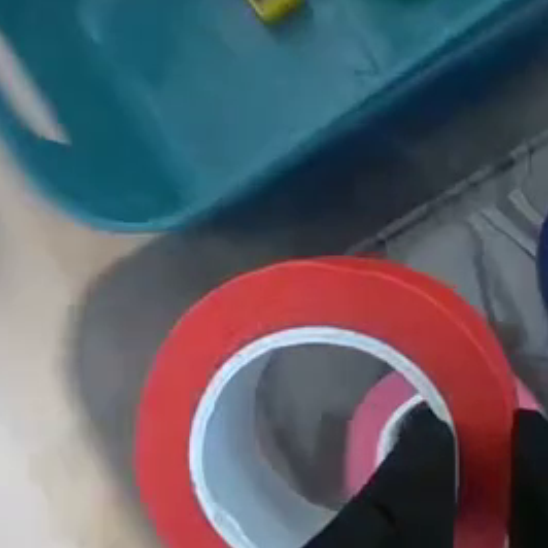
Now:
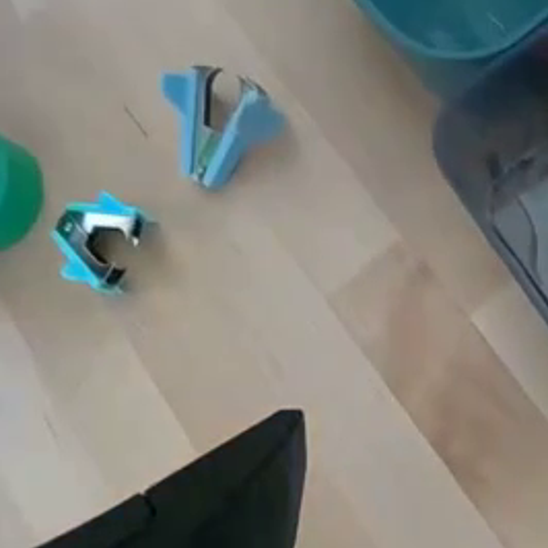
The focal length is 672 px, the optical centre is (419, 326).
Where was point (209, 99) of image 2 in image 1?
out of view
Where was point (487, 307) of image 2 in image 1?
hidden
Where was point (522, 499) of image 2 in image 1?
out of view
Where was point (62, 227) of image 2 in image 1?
out of view
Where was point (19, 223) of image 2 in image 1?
out of view
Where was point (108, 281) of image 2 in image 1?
out of view
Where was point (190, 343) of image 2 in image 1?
out of view
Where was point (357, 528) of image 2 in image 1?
out of view
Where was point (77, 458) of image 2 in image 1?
out of view
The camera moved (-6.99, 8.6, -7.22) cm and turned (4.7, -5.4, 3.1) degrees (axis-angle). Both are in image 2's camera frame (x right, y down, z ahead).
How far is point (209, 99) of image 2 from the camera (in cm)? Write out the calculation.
Same point in image 1: out of view, so can't triangulate
Depth by eye ≈ 32.3 cm
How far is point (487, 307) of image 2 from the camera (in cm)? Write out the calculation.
Same point in image 1: hidden, so can't triangulate
Depth by eye ≈ 30.3 cm
